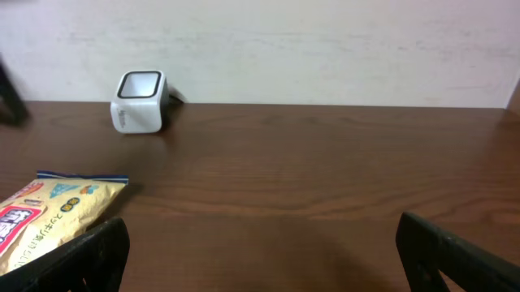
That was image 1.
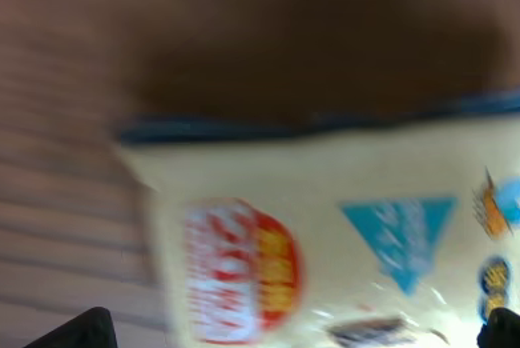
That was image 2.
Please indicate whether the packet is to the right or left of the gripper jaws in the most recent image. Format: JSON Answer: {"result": "right"}
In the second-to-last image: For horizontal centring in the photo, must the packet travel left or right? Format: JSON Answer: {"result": "right"}
